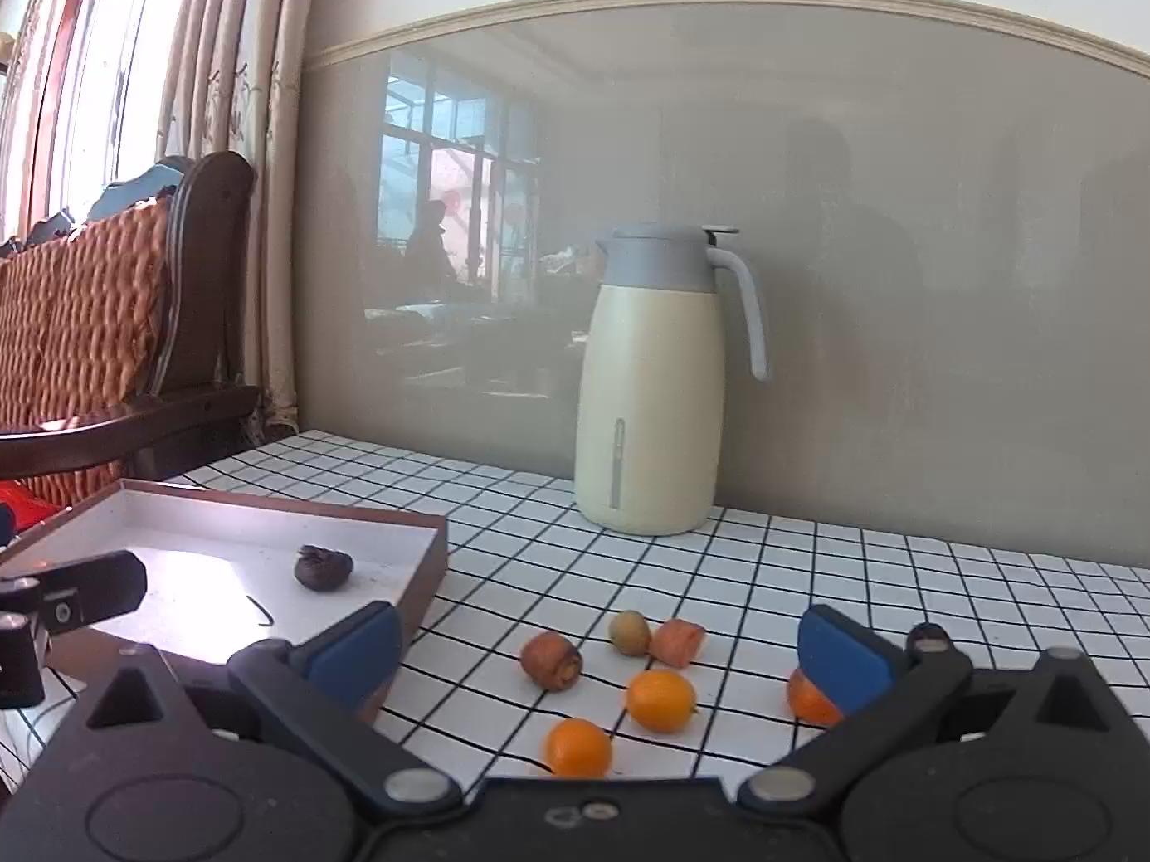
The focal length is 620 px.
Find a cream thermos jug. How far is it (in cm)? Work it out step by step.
Pixel: (651, 380)
Opposite edges: (659, 534), (689, 227)
Size in pixels = sqrt((689 - 659)**2 + (534 - 227)**2) = 308 px
Physical size ~ 26.5 cm
Distance = focal length * physical size / size in pixels = 620 * 26.5 / 308 = 53.3 cm
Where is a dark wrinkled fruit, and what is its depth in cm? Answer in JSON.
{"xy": [319, 567], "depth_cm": 39.8}
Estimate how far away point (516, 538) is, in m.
0.527
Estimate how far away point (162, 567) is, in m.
0.397
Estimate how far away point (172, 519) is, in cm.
44.7
